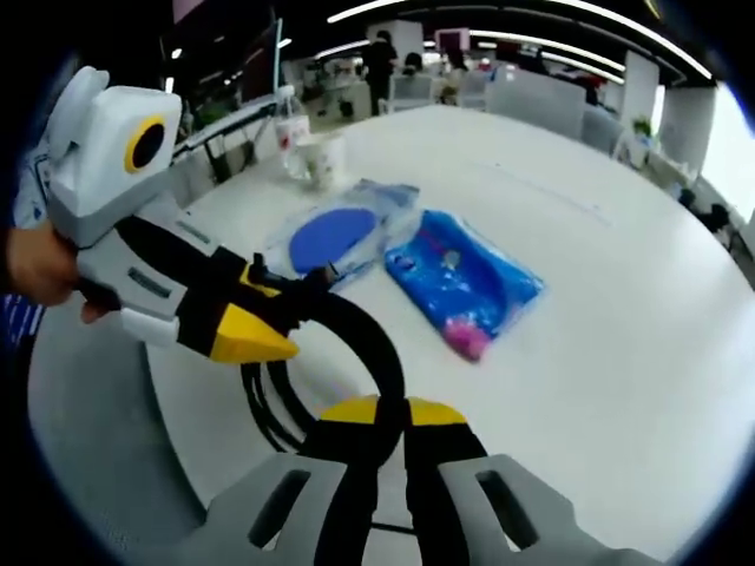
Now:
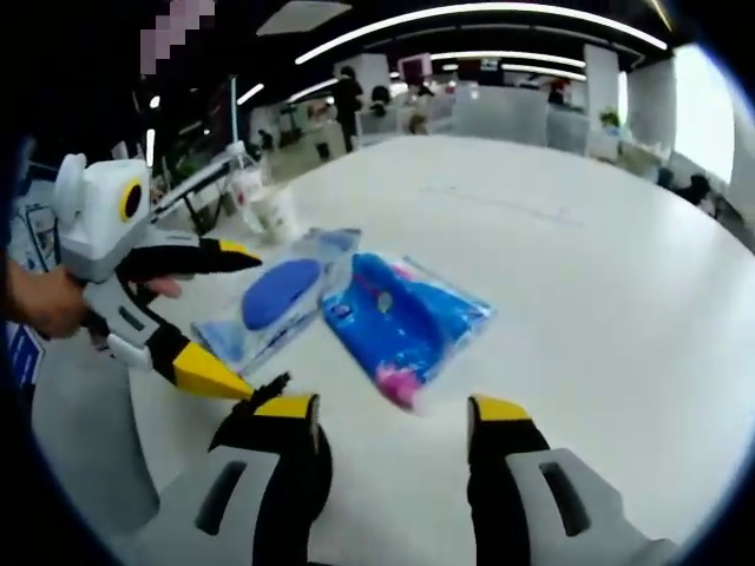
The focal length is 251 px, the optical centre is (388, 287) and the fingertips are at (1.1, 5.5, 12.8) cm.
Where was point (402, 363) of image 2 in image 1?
[473, 318]
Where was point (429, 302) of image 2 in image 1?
[497, 266]
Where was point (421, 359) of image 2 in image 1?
[488, 317]
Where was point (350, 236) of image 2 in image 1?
[407, 193]
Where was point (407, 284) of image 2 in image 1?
[476, 246]
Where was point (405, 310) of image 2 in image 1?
[473, 270]
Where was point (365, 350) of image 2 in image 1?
[432, 303]
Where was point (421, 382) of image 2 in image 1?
[490, 337]
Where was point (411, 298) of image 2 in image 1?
[482, 259]
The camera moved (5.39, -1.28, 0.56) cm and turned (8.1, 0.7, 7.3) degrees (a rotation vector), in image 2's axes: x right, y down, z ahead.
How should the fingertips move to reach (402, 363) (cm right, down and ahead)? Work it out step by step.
Same point in image 1: (473, 318)
Lens distortion: small
Without the rotation = (473, 318) rotated by (-8.1, -0.7, -7.3) degrees = (477, 343)
Parallax in x = 477 - 402 = 75 px
Pixels from centre = 477 - 388 = 89 px
Depth = (focal length × move right - pixels from centre × move ahead) / parallax = (251 × 5.39 - 89 × 0.56) / 75 = (1352.89 - 49.84) / 75 = 1303.05 / 75 = 17.4 cm
Right of the camera ≈ 1.0 cm
Down from the camera ≈ 5.5 cm
From the fingertips = (right, down, depth) - fingertips = (1.0, 5.5, 17.4) - (1.1, 5.5, 12.8) = (-0.1, 0.0, 4.6) cm
Between the fingers? no
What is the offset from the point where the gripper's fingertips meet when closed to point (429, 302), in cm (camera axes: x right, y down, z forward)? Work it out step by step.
Same point in image 1: (497, 266)
Lens distortion: too large to triangulate
Depth by eye ≈ 18.3 cm
Right of the camera = (x - centre x) × depth / focal length = (429 - 388) × 18.3 / 251 = 3.0 cm
Down from the camera = (y - centre y) × depth / focal length = (302 - 287) × 18.3 / 251 = 1.1 cm
From the fingertips = (right, down, depth) - fingertips = (3.0, 1.1, 18.3) - (1.1, 5.5, 12.8) = (1.9, -4.4, 5.5) cm
Between the fingers? no
